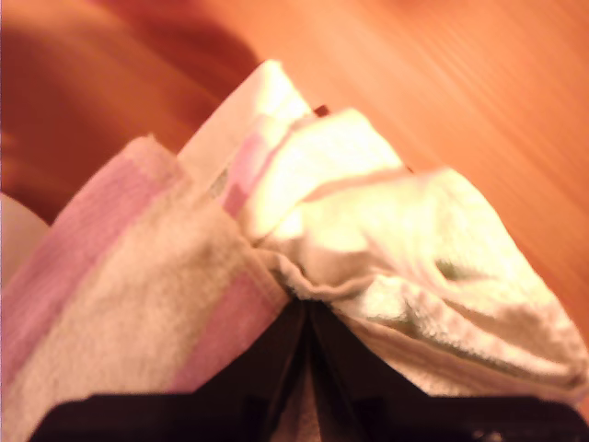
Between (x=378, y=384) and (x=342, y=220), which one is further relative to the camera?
(x=342, y=220)

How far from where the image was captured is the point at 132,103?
0.400 feet

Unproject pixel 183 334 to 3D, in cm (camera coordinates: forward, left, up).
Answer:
(11.6, 3.2, -3.1)

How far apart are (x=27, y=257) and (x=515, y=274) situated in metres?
0.144

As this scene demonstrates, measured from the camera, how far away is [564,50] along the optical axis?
0.145 metres

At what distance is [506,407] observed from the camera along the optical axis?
0.181 ft

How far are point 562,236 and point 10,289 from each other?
0.182m

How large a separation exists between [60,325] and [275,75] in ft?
0.302

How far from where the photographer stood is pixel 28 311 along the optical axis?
0.114 metres

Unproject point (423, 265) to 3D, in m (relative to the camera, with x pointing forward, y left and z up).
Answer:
(0.122, -0.036, -0.013)

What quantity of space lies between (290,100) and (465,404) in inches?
3.72

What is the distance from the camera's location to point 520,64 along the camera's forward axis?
0.467ft

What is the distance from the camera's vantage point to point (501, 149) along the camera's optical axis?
0.478 ft

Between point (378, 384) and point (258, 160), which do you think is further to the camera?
point (258, 160)

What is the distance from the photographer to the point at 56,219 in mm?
115

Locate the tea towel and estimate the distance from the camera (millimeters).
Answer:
(368, 249), 121 millimeters

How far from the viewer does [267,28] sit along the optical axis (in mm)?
126

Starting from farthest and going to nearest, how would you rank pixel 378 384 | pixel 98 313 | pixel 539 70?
pixel 539 70 > pixel 98 313 > pixel 378 384
